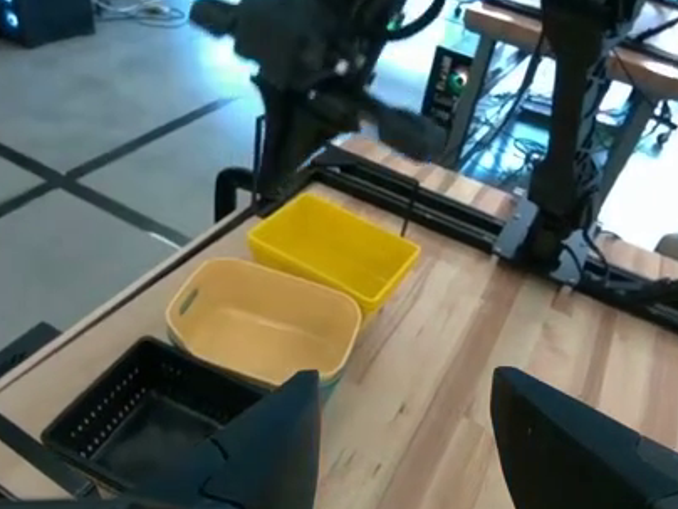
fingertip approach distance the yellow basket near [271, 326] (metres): 0.404
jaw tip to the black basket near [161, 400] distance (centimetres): 42.0
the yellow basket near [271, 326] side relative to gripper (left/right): left
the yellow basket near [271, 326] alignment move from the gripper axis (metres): 0.096 left / 0.155 down
